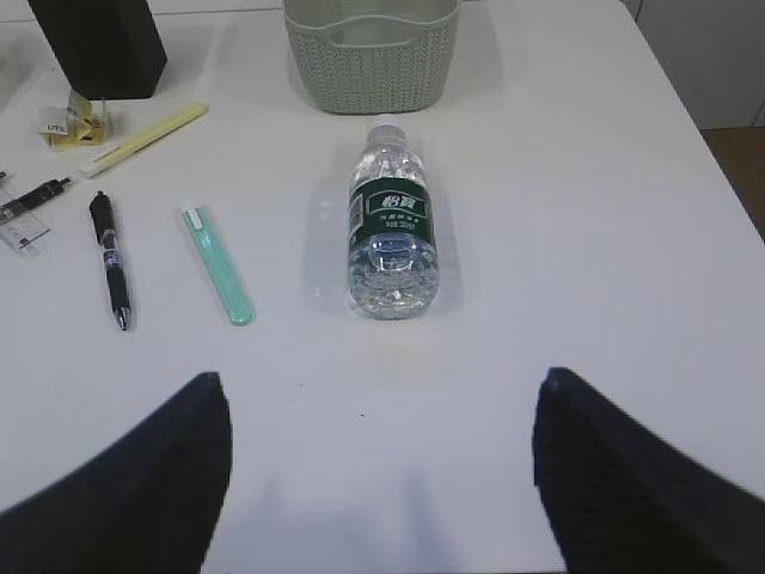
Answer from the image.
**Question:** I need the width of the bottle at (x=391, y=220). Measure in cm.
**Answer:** 5.8 centimeters

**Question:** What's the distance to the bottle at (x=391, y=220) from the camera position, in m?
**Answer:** Around 0.381 meters.

